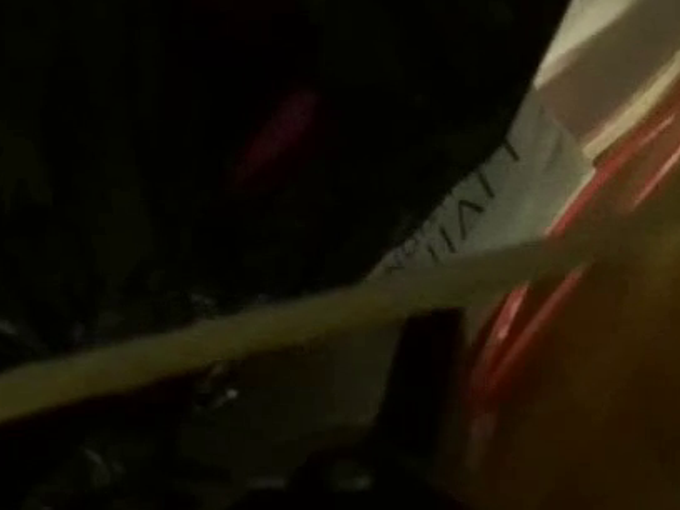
Input: For this image, is the camera closer to the dark plastic bag at x=50, y=2 or not, when compared with the surface at x=599, y=105? (Y/N)
Output: Y
Input: Depth to the surface at x=542, y=200, please. Round it.
Output: 23 centimeters
Input: i need the depth for the surface at x=294, y=260
Round it.
Output: 18 centimeters
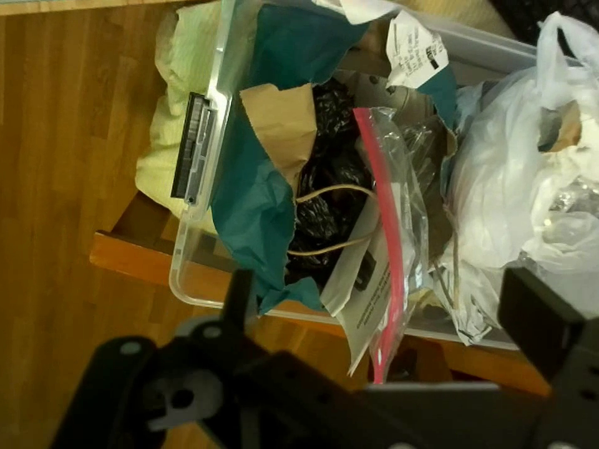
Input: For this image, is the camera closer to the surface at x=82, y=343 or not, when compared with the surface at x=117, y=383? (Y/N)
Output: N
Input: Depth to the torn blue bag at x=258, y=212, please. Round it.
Output: 56 centimeters
Input: i need the depth for the surface at x=226, y=57
Round it.
Output: 47 centimeters
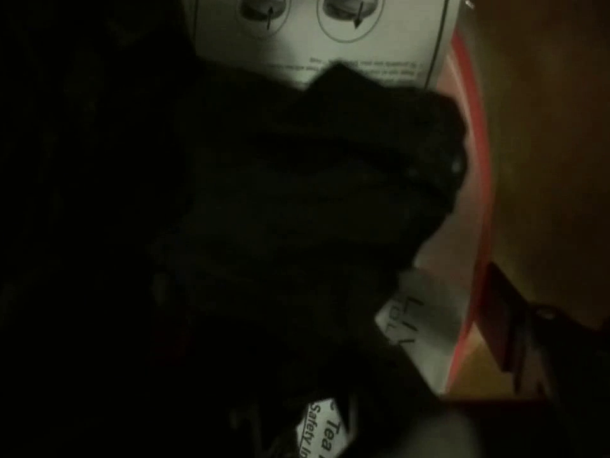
Input: For this image, is the camera closer to the surface at x=455, y=423 or not, when compared with the surface at x=491, y=266? (Y/N)
Output: Y
Input: Depth to the surface at x=286, y=380, please. Round it.
Output: 11 centimeters
Input: i need the depth for the surface at x=393, y=326
Round it.
Output: 16 centimeters
